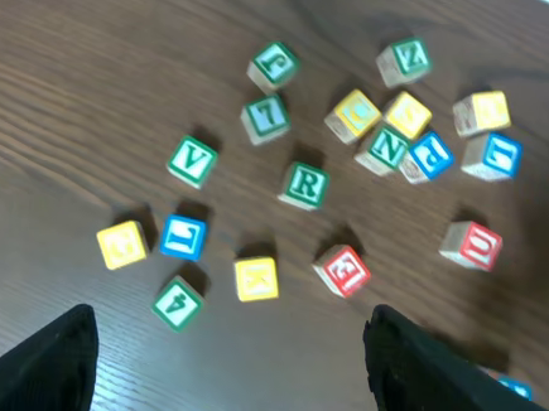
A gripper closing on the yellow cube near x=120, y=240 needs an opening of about 32 millimeters.
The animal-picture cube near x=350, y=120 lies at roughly 340 millimeters from the camera.
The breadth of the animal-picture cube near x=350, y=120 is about 39 millimeters.
